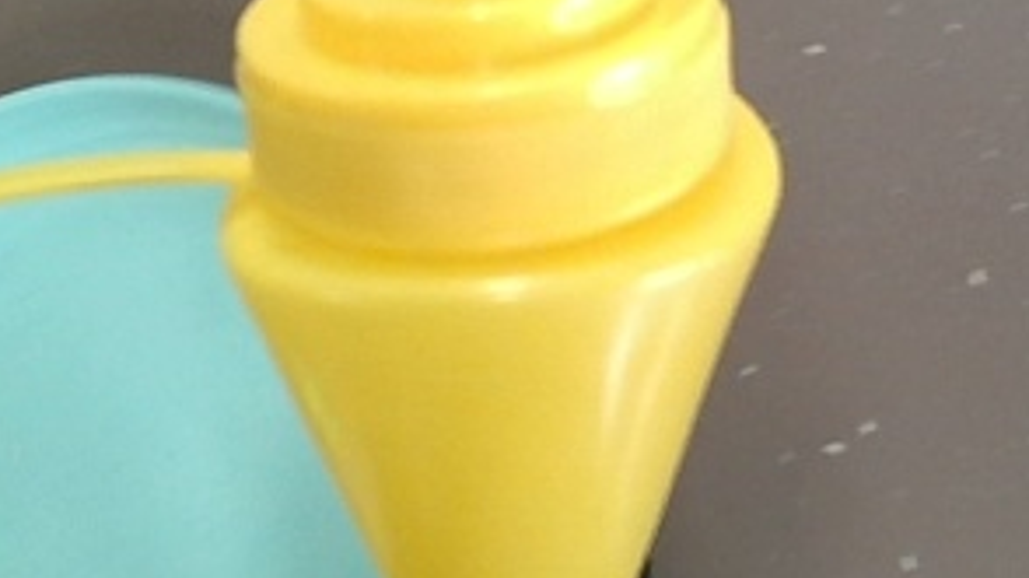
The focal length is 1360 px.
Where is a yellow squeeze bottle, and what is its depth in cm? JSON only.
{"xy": [498, 215], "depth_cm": 9.9}
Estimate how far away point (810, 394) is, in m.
0.339
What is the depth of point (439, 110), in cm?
9.8
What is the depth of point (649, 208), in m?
0.103
